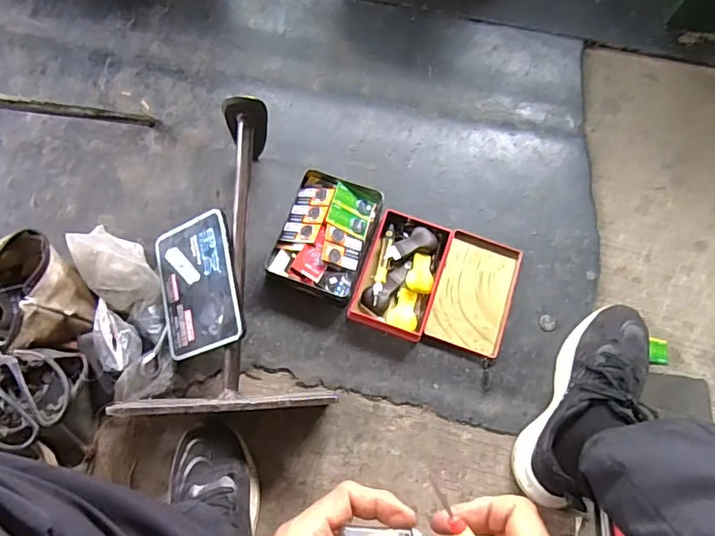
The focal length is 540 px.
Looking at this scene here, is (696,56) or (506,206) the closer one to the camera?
(506,206)

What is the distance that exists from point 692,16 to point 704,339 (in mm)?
479

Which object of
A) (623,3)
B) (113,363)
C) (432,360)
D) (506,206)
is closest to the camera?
(113,363)

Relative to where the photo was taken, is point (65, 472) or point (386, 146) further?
point (386, 146)

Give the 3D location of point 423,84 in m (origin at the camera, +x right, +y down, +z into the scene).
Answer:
(0.100, -0.280, 0.819)

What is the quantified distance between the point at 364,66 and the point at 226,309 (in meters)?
0.439

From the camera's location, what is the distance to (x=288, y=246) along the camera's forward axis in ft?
2.273

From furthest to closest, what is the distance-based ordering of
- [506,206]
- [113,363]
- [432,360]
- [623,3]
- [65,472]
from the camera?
1. [623,3]
2. [506,206]
3. [432,360]
4. [113,363]
5. [65,472]

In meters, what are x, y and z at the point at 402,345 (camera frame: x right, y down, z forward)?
(0.057, 0.100, 0.700)

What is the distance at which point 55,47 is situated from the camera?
77.3 centimetres

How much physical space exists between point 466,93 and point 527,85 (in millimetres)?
91

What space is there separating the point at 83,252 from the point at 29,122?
255 mm

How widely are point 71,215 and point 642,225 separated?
2.602 ft

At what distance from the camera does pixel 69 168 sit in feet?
2.377

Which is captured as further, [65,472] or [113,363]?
[113,363]

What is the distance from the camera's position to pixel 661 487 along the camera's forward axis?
470 millimetres

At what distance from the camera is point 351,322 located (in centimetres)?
69.7

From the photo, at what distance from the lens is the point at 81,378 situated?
59.0 centimetres

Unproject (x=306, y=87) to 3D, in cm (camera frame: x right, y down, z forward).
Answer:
(-7.6, -27.1, 79.6)

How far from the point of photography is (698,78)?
0.852 meters

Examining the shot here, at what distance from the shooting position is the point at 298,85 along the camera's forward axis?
79.6cm

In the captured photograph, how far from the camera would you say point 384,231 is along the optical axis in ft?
2.359

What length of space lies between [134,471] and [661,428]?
1.904ft
